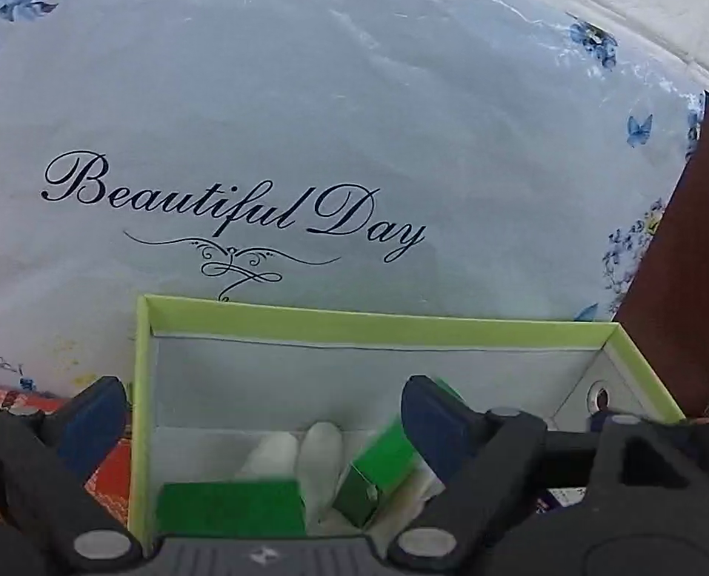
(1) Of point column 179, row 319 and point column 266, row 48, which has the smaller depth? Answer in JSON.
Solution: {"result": "point column 266, row 48"}
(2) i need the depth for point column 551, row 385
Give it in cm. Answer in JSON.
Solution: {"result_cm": 33.2}
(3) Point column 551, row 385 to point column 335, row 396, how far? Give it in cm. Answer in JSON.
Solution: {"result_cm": 14.5}
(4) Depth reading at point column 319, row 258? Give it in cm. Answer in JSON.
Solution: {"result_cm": 25.5}
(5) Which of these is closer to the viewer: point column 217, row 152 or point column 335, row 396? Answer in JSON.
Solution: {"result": "point column 217, row 152"}
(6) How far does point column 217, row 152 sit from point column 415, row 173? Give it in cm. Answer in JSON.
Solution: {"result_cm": 8.7}
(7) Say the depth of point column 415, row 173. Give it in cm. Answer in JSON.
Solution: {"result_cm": 24.0}
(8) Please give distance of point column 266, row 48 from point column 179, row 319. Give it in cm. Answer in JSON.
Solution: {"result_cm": 12.0}
